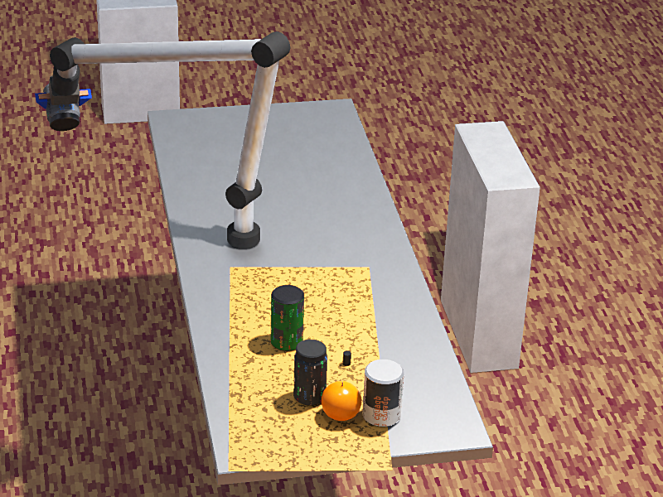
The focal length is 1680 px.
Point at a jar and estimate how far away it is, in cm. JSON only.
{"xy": [310, 372], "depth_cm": 316.4}
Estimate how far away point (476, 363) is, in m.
4.638
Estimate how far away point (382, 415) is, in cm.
314.8
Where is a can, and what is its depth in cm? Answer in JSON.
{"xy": [287, 317], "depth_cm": 330.7}
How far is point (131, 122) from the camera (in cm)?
577.2
